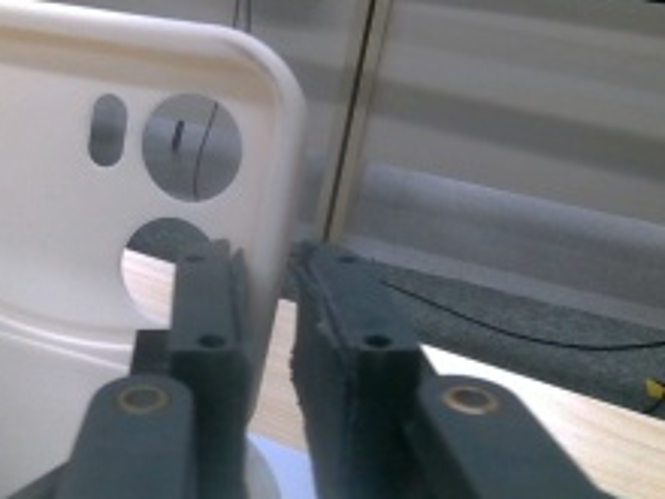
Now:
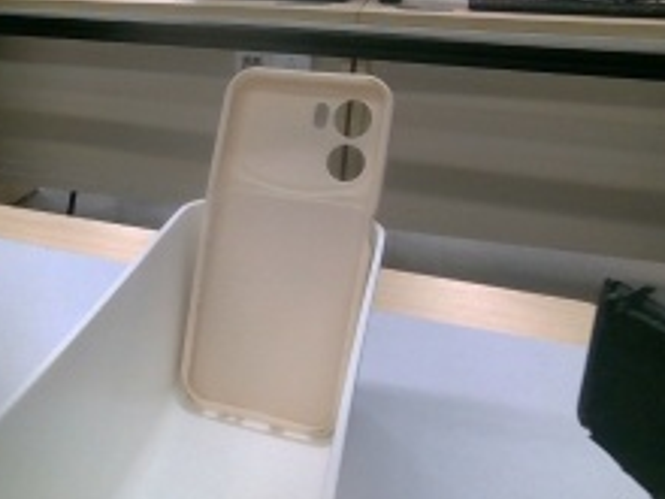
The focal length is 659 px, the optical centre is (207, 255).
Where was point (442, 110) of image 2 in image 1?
[480, 32]
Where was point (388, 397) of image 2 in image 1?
out of view
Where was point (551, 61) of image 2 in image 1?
out of view
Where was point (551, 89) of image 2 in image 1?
[619, 16]
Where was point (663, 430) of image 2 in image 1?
on the gripper
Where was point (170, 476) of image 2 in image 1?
out of view
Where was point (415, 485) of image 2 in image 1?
out of view
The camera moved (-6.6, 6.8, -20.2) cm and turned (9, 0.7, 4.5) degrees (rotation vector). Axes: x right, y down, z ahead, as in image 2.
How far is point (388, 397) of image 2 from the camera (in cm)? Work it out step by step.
Match in image 1: out of view, so can't triangulate
Depth by eye ≈ 33.9 cm
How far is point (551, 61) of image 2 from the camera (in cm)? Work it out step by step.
Match in image 1: out of view, so can't triangulate
Depth by eye ≈ 96.3 cm
